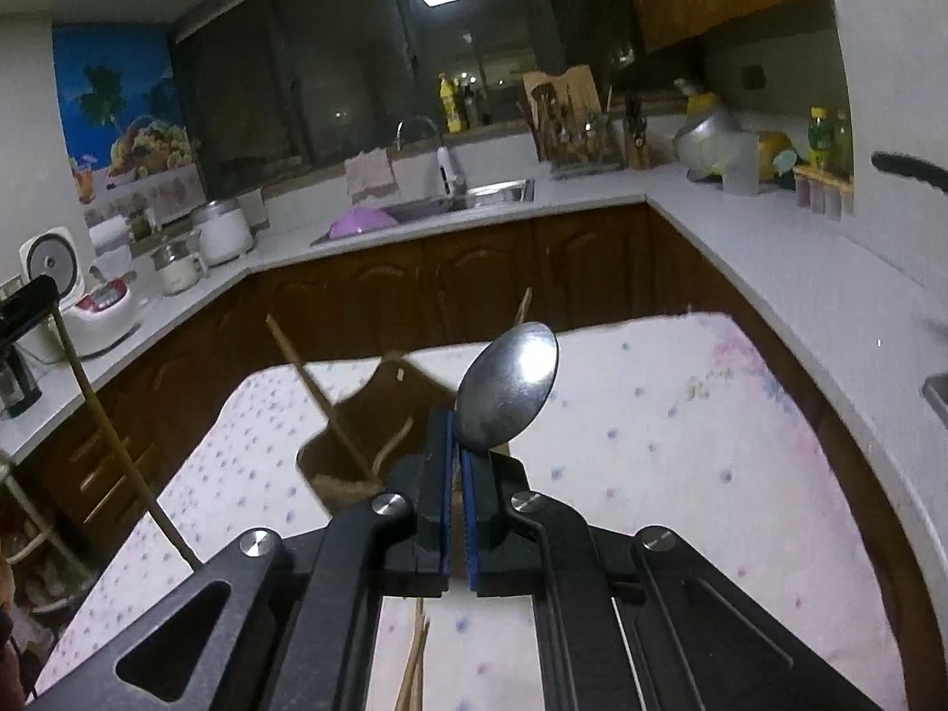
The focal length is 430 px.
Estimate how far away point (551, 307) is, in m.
1.36
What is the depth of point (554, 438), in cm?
44.0
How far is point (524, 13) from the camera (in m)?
1.56
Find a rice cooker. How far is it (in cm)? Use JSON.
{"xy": [101, 316], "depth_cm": 95.1}
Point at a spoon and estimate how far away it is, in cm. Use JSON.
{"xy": [508, 382], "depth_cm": 10.3}
